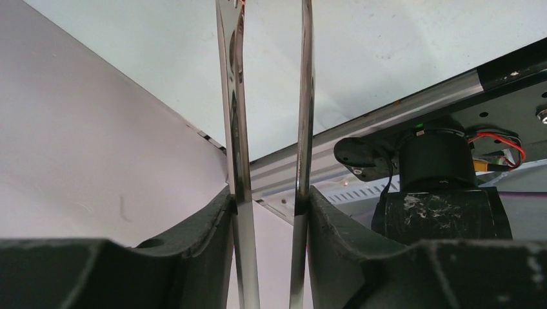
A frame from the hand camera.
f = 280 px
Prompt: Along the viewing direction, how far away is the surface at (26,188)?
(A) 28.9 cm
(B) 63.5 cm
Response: A

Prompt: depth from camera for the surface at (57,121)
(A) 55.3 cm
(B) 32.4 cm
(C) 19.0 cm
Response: B

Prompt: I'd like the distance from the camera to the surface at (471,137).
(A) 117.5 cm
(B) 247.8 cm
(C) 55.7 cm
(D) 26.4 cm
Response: D

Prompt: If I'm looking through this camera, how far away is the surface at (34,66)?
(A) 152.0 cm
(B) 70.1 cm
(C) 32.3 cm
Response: C

